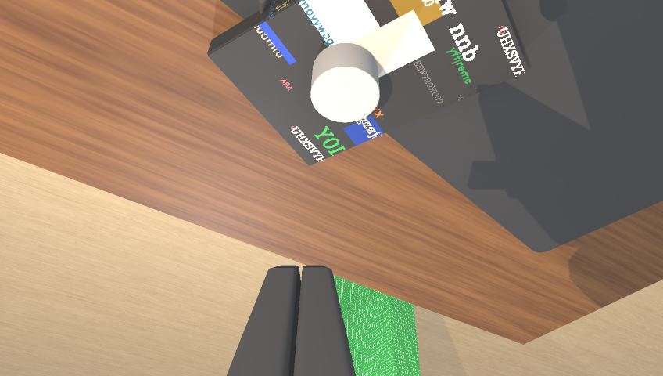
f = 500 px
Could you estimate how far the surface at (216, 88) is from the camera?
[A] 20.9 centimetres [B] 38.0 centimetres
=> B
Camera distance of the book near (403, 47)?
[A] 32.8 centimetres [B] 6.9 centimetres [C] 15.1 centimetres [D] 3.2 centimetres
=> A
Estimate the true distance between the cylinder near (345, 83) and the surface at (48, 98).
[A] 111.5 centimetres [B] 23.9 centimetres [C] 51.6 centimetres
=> B
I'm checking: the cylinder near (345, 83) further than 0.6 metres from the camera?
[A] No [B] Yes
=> A
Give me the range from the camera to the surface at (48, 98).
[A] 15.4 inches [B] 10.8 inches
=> A
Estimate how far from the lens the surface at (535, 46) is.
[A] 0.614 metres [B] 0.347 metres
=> B
